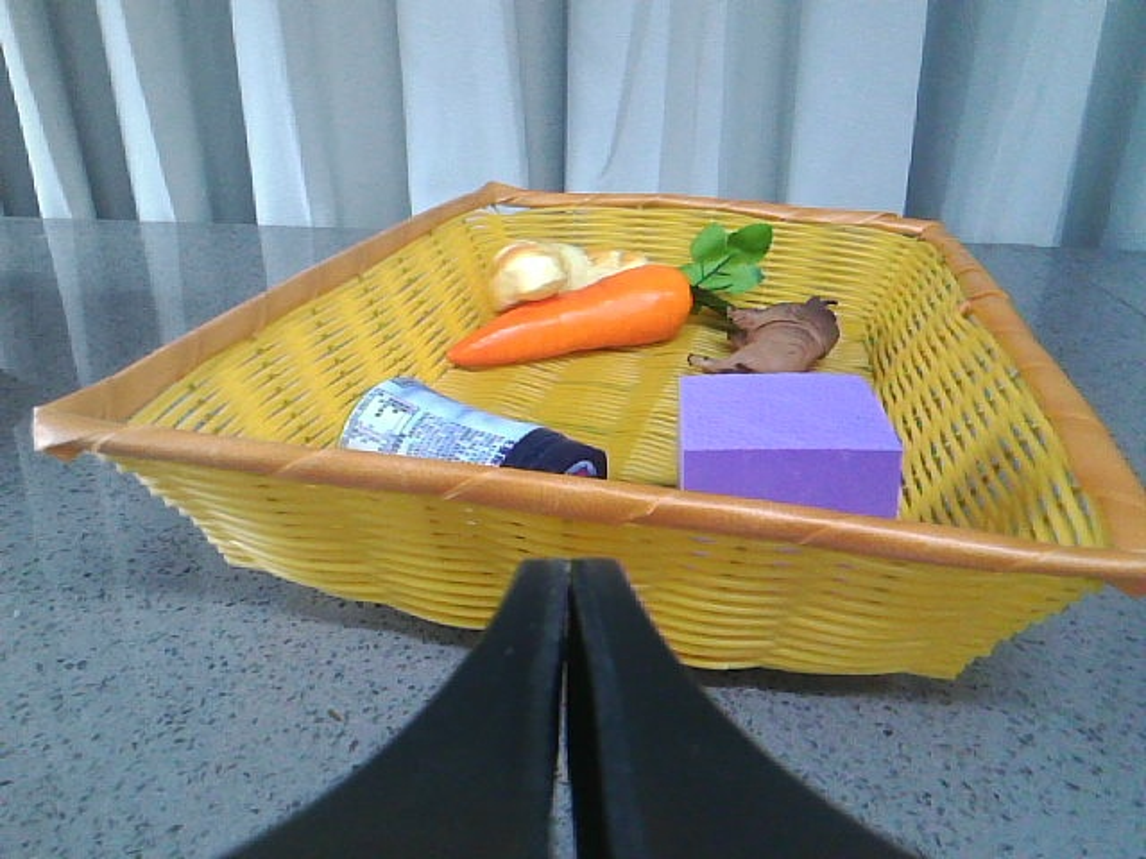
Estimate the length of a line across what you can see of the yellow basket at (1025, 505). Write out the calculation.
True span ~ 28.5 cm
Opposite edges: (108, 378), (1130, 470)
Span in pixels = sqrt((1130 - 108)**2 + (470 - 378)**2) = 1026 px
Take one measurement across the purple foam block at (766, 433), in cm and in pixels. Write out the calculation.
True span ~ 6.3 cm
Opposite edges: (679, 424), (901, 449)
Span in pixels = sqrt((901 - 679)**2 + (449 - 424)**2) = 223 px
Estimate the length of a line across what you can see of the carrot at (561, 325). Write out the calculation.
True span ~ 13.8 cm
Opposite edges: (447, 354), (691, 293)
Span in pixels = sqrt((691 - 447)**2 + (354 - 293)**2) = 252 px
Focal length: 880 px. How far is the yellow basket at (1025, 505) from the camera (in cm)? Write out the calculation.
Depth = focal length * true span / span in pixels = 880 * 28.5 / 1026 = 24.4 cm
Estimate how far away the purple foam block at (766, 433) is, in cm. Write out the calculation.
Depth = focal length * true span / span in pixels = 880 * 6.3 / 223 = 24.9 cm
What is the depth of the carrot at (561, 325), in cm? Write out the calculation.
Depth = focal length * true span / span in pixels = 880 * 13.8 / 252 = 48.2 cm
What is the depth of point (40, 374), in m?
0.465
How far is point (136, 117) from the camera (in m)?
0.723
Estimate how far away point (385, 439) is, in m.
0.285
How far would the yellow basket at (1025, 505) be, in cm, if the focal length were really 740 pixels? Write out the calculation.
Depth = focal length * true span / span in pixels = 740 * 28.5 / 1026 = 20.6 cm
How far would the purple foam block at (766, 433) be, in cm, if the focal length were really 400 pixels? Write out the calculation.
Depth = focal length * true span / span in pixels = 400 * 6.3 / 223 = 11.3 cm
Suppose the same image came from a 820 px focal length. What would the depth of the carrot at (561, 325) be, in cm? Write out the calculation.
Depth = focal length * true span / span in pixels = 820 * 13.8 / 252 = 44.9 cm
